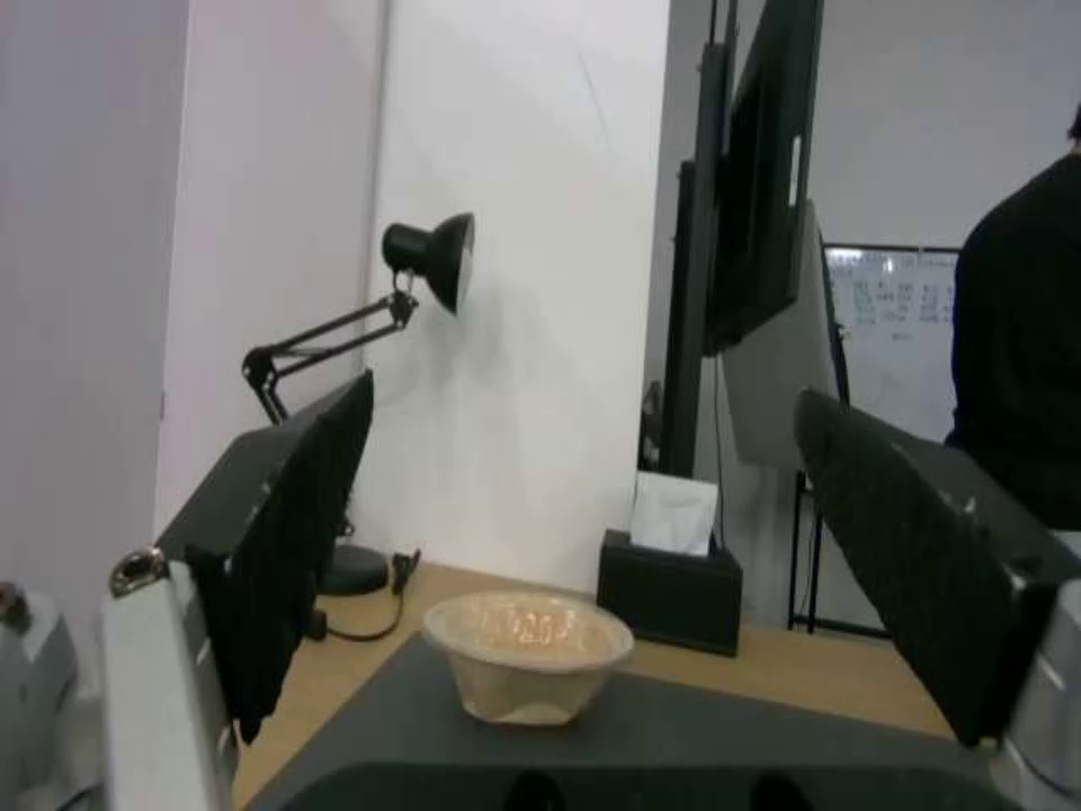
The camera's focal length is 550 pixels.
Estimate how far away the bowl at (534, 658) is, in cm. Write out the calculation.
Real size ≈ 16.7 cm
Opposite edges: (448, 658), (625, 658)
Apparent size = 625 - 448 = 177 px
Depth = focal length × real size / apparent size = 550 × 16.7 / 177 = 51.9 cm
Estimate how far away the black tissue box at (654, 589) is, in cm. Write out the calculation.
Real size ≈ 19.6 cm
Opposite edges: (598, 580), (740, 604)
Apparent size = √((740 - 598)² + (604 - 580)²) = 144 px
Depth = focal length × real size / apparent size = 550 × 19.6 / 144 = 74.9 cm
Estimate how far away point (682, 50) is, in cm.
307.2
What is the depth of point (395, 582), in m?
0.84
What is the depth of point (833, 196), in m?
2.83
